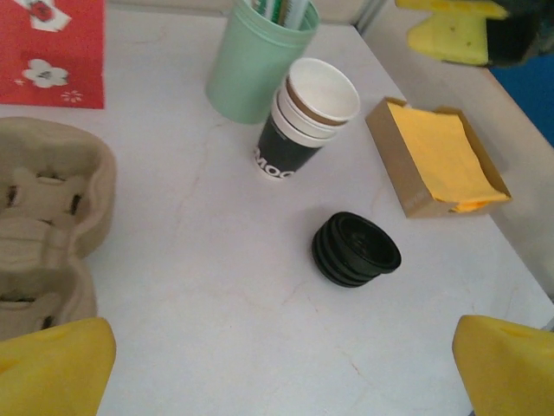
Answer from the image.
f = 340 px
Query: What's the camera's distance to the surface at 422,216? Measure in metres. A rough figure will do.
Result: about 0.54m
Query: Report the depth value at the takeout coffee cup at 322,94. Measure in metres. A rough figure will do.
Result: about 0.37m
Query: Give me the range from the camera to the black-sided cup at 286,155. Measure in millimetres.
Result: about 417mm
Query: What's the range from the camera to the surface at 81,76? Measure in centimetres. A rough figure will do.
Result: about 36cm
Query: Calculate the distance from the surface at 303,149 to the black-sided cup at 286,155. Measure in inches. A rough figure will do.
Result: about 1in
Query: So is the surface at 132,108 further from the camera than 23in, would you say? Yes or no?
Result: no
